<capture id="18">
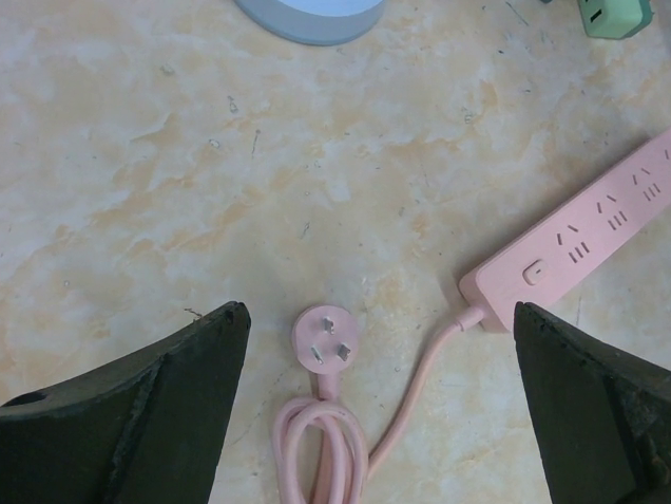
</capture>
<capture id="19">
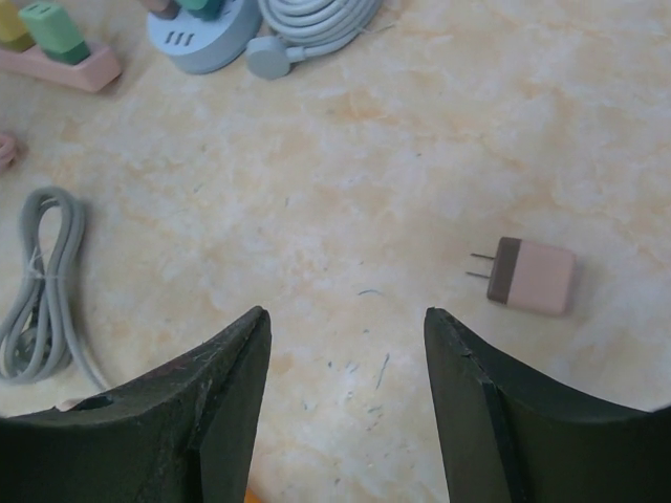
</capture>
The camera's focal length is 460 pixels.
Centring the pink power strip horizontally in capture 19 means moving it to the right.
